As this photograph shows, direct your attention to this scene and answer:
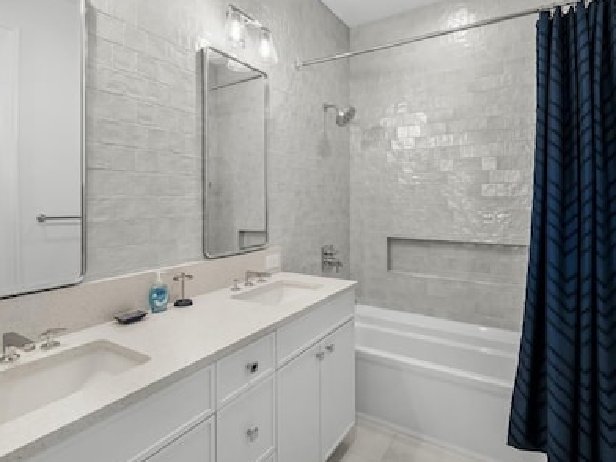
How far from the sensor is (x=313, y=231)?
2608mm

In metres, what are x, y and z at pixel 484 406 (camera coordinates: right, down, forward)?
(0.90, 0.88, 1.88)

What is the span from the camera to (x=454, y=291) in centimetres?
270

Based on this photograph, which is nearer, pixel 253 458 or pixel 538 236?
pixel 253 458

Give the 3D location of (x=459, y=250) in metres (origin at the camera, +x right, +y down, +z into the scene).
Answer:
(1.12, 0.14, 2.70)

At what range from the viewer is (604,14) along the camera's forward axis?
1495mm

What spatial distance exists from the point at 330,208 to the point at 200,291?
1.38m

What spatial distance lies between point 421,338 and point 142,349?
178cm

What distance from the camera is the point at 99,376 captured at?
1.13 m

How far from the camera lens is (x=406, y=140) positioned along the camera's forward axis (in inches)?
111

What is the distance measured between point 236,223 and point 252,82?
79 cm

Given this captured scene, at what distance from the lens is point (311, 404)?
1.59 metres

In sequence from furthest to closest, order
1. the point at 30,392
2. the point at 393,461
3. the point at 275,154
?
the point at 275,154 > the point at 393,461 > the point at 30,392

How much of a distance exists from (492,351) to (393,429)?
727mm

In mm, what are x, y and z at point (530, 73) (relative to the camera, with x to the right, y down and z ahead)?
(1473, -1050, 2358)

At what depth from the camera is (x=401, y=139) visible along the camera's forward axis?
2.84 m

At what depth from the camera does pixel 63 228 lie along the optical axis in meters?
1.24

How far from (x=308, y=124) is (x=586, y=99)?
5.15 feet

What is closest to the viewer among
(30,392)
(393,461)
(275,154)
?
(30,392)

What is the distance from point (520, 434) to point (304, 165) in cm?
187

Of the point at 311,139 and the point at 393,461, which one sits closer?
the point at 393,461

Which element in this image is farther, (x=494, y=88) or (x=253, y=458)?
(x=494, y=88)

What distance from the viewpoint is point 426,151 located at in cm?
274
